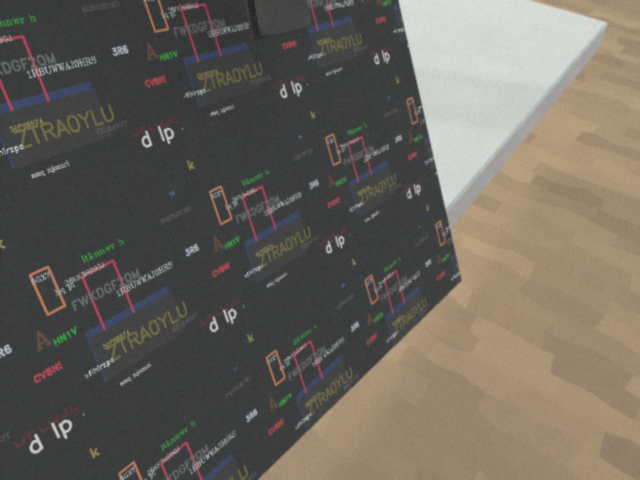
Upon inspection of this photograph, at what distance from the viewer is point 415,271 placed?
27.3cm

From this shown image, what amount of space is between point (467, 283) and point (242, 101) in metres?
1.052

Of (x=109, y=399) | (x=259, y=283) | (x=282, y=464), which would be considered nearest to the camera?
(x=109, y=399)

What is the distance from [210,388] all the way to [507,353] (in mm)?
979

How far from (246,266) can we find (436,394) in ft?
2.917

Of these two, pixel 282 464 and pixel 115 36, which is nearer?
pixel 115 36

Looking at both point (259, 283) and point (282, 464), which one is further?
point (282, 464)

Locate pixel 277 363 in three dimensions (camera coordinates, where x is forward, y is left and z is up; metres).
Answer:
(0.208, 0.014, -0.042)

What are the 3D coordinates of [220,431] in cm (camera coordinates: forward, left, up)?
(19.0, 3.1, -5.9)

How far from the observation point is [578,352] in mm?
1086

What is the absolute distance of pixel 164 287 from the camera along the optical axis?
6.90 inches

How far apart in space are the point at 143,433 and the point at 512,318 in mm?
1052

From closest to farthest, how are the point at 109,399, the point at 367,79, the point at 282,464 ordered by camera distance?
the point at 109,399 < the point at 367,79 < the point at 282,464

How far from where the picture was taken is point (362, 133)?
0.245 meters

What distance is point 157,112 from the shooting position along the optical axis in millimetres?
174

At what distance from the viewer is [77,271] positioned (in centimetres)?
15.6

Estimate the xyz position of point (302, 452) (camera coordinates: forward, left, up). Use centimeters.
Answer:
(95.0, 2.7, -32.9)

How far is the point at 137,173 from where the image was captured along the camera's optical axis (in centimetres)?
16.9

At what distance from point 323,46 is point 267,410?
0.433 feet

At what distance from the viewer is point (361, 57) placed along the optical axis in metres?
0.245

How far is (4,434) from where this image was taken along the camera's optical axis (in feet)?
0.468

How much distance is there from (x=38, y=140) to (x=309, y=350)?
11.6 cm

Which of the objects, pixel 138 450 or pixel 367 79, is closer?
pixel 138 450
